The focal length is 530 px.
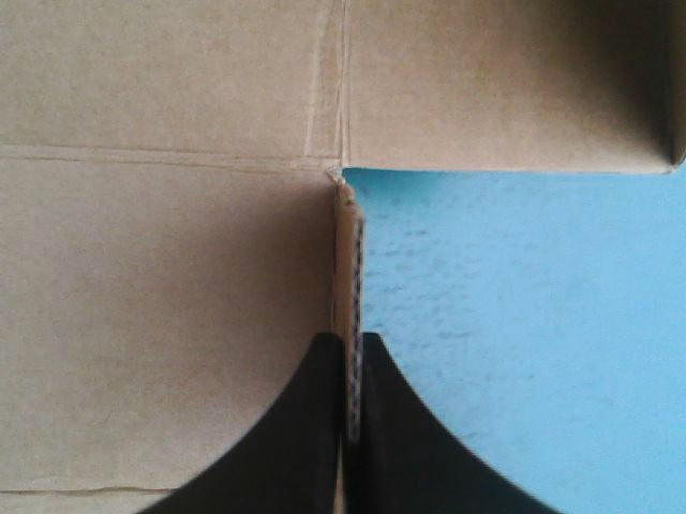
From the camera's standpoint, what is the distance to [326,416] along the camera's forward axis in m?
0.084

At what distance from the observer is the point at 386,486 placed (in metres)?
0.065

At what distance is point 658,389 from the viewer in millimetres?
287

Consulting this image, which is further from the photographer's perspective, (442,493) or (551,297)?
(551,297)

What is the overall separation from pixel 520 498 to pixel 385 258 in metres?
0.177

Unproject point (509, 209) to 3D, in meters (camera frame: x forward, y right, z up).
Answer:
(0.256, 0.081, 0.011)

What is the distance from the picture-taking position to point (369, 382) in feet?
0.311

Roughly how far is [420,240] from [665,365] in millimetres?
158

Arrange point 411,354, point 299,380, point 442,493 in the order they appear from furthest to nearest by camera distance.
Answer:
point 411,354 → point 299,380 → point 442,493

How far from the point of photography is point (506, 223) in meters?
0.256

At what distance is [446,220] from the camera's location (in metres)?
0.247

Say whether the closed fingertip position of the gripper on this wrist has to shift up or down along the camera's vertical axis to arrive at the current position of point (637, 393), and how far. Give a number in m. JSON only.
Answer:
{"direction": "down", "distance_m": 0.054}

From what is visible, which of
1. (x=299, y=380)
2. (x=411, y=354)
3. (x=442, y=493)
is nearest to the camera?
(x=442, y=493)

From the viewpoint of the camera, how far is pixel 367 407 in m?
0.088

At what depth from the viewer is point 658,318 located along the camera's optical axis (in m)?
0.283

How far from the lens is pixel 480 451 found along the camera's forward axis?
25.7 cm

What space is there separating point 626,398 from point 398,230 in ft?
0.518

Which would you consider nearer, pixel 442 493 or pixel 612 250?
pixel 442 493

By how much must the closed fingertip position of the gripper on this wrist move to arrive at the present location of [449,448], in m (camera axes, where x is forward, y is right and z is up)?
(-0.047, 0.014, 0.001)

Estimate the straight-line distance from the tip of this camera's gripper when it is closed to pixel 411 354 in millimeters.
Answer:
130

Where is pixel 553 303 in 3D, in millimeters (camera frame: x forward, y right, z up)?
(267, 106, -36)

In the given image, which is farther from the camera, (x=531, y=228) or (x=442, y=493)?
(x=531, y=228)

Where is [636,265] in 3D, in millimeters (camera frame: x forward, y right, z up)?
(278, 153, -17)

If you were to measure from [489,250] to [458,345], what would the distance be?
0.157 ft

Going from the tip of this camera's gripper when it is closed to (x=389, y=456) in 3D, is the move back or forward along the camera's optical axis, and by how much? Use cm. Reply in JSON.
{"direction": "back", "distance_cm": 5.0}

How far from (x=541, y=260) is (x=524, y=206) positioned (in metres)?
0.029

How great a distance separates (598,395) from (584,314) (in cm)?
4.4
